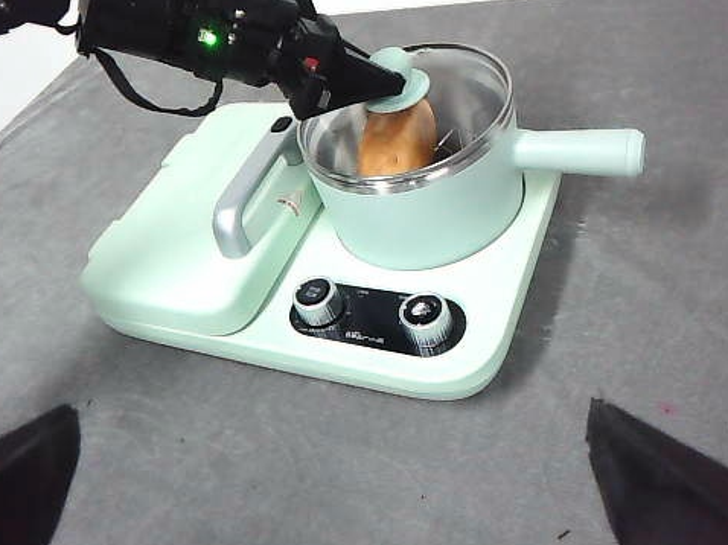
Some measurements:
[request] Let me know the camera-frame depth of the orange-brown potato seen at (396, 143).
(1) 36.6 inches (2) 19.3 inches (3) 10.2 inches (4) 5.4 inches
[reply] 2
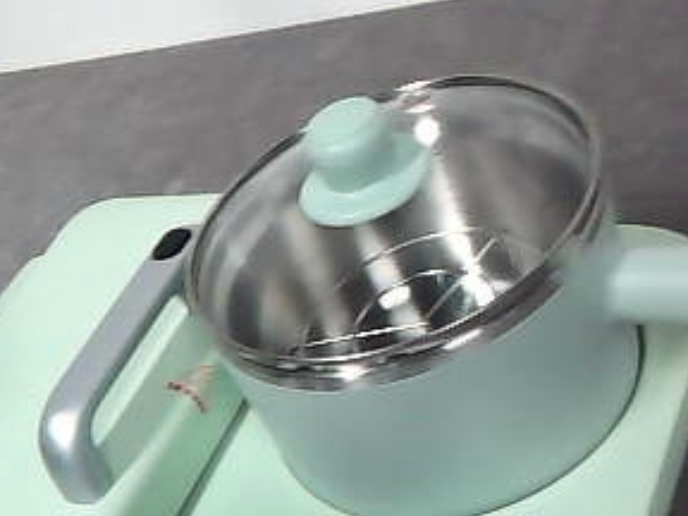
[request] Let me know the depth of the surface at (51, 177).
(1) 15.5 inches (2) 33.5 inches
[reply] 2
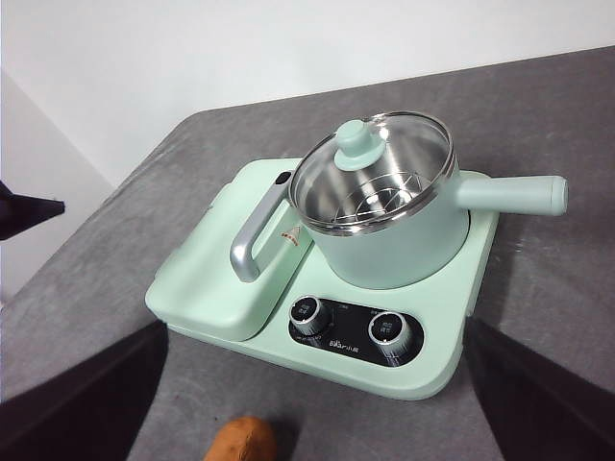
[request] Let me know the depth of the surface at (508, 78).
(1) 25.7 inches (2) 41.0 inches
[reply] 1
